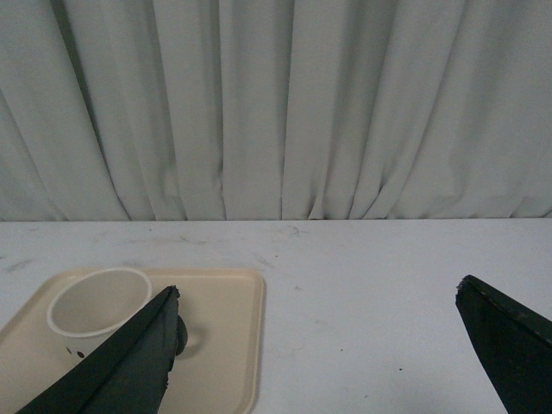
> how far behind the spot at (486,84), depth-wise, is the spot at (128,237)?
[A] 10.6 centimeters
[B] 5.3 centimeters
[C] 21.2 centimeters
A
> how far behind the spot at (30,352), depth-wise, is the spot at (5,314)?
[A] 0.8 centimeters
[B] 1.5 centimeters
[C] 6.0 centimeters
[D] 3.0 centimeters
C
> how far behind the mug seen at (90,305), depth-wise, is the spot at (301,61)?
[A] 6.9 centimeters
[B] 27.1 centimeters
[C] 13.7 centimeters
A
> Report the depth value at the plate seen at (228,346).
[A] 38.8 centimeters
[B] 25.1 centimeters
A
